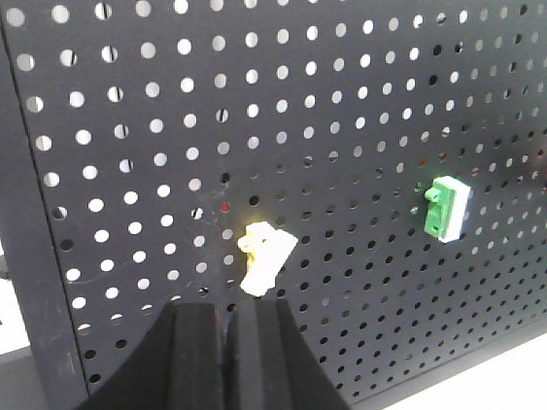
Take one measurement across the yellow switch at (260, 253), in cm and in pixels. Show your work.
Actual span: about 3.6 cm
Endpoints: (243, 289), (274, 228)
Span in the image = sqrt((274 - 243)^2 + (289 - 228)^2) = 68 px
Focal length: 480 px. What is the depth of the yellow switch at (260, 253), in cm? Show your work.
Depth = focal length * actual span / span in the image = 480 * 3.6 / 68 = 25.4 cm
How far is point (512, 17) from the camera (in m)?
0.276
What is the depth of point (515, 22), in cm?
27.9
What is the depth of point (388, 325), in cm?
33.6
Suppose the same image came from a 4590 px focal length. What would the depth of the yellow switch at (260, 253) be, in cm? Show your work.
Depth = focal length * actual span / span in the image = 4590 * 3.6 / 68 = 243.0 cm
